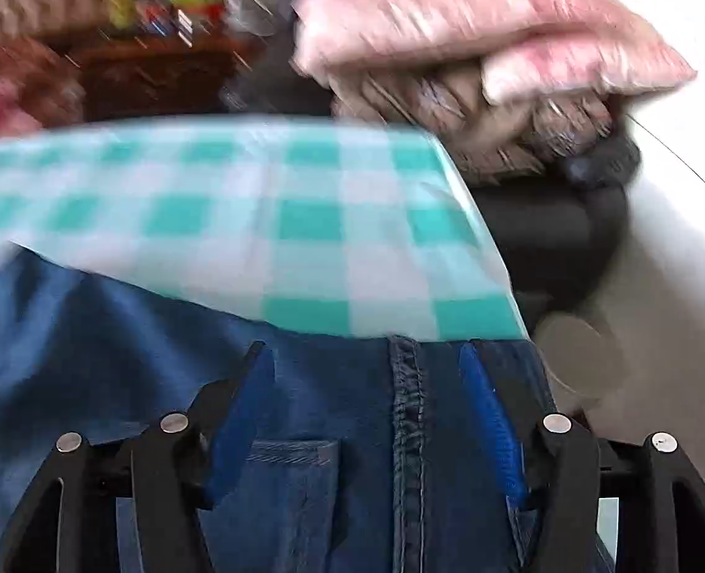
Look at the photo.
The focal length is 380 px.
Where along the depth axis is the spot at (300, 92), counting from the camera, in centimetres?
55.6 cm

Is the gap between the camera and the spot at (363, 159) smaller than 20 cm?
no

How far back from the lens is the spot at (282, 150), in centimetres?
37.0 cm

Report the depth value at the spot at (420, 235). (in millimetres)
302 mm

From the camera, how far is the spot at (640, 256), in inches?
27.6 in

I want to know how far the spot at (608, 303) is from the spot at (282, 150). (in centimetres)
85.8 cm

